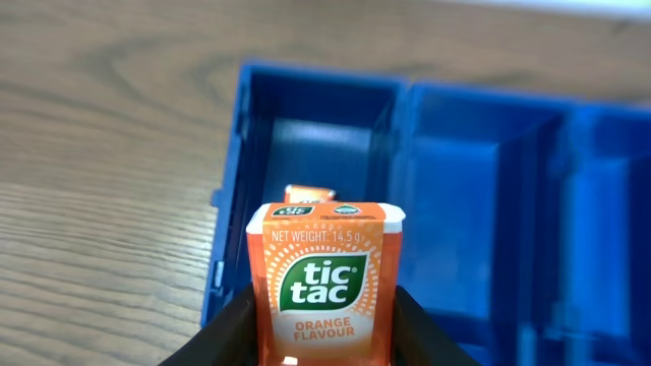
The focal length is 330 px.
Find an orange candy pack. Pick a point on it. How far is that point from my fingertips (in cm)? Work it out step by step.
Where the fingertips would meet: at (319, 305), depth ≈ 9.6 cm
Orange candy pack: at (323, 245), depth ≈ 7.3 cm
Forward = object depth - fingertip depth = 7.3 - 9.6 = -2.3 cm
Right of the fingertips ≈ 0.1 cm
Down from the fingertips ≈ -2.2 cm
Distance = √(forward² + right² + down²) = √((-2.3)² + 0.1² + (-2.2)²) = 3.2 cm
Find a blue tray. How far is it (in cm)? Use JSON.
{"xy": [512, 171], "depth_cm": 25.1}
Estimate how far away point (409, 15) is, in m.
0.30
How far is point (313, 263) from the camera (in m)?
0.07
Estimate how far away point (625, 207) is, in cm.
26.2
